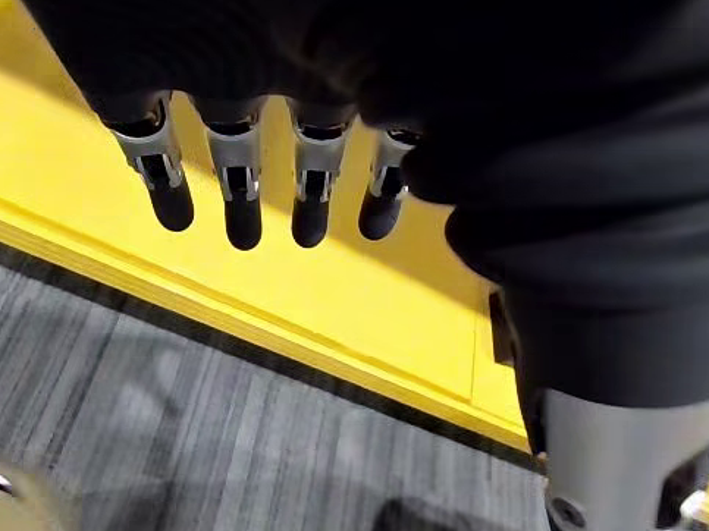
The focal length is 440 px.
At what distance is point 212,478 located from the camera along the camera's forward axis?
1.749 ft

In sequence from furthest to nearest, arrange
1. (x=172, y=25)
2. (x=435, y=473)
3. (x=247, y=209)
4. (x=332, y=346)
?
1. (x=435, y=473)
2. (x=332, y=346)
3. (x=247, y=209)
4. (x=172, y=25)

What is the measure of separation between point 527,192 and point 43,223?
424 mm

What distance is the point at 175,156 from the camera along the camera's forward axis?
142mm

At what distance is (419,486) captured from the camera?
0.671 metres

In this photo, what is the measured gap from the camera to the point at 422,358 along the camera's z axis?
509mm

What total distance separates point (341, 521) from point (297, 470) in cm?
9.5

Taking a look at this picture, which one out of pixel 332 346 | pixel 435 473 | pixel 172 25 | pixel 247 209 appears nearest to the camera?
pixel 172 25

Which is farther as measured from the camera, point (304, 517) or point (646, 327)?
point (304, 517)

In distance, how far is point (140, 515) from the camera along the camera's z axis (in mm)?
480

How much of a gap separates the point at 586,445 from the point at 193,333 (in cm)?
57.6

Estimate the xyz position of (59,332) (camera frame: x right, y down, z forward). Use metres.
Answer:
(-0.363, 0.082, 0.516)

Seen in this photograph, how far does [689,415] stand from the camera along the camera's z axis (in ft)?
0.245

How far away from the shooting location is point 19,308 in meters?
0.505

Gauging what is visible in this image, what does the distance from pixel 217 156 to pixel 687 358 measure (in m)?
0.131

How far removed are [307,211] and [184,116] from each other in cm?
36.0

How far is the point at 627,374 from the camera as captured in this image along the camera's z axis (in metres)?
0.076

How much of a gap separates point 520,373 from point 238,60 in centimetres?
8.9

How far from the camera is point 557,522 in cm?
12.8

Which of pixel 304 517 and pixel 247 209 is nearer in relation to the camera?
pixel 247 209

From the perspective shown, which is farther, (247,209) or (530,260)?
(247,209)

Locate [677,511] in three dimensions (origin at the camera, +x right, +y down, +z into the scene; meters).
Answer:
(0.079, 0.060, 0.108)

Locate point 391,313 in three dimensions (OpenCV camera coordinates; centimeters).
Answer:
(4.1, 5.5, 50.7)
